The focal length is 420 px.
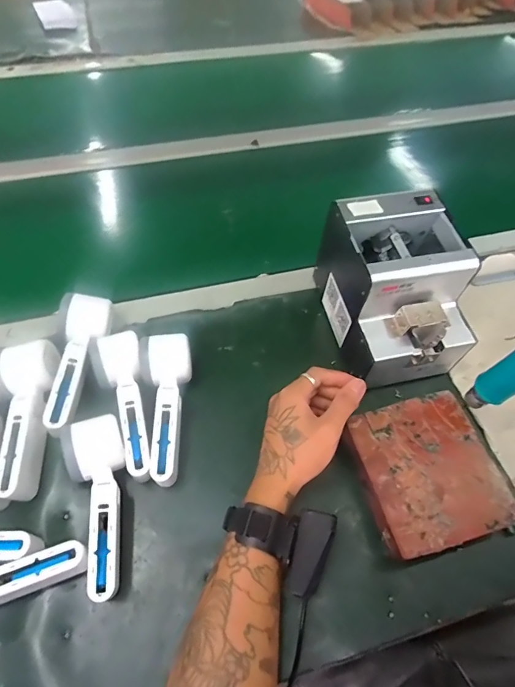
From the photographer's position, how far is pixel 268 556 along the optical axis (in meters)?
0.367

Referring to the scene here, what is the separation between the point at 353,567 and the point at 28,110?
42.12 inches

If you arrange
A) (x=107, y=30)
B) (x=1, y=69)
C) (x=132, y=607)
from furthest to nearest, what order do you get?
(x=107, y=30), (x=1, y=69), (x=132, y=607)

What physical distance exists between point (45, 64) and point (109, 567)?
39.07 inches

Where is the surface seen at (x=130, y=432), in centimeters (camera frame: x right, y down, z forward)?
(-13.1, 9.2, 43.6)

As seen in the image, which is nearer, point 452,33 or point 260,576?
point 260,576

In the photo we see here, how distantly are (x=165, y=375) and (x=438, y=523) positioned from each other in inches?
12.44

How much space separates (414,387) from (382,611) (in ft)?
0.808

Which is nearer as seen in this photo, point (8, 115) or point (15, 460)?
point (15, 460)

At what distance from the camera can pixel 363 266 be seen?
43.1 cm

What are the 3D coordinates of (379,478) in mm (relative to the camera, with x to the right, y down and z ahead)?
(122, 135, 423)

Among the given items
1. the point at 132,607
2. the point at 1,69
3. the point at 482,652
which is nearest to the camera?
the point at 132,607

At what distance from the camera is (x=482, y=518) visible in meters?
0.405

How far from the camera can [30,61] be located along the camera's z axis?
89.6cm

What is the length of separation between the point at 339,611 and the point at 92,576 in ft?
0.745

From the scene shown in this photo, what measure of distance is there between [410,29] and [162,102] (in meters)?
0.703

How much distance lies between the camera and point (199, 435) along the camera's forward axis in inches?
18.40

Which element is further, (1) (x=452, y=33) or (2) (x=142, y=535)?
(1) (x=452, y=33)

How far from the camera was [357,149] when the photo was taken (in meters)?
0.905

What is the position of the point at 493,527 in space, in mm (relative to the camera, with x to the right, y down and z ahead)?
(224, 174, 401)

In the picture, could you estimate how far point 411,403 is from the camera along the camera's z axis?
465mm

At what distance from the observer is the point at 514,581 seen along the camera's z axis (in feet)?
1.351

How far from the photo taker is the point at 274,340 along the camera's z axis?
54.9 cm
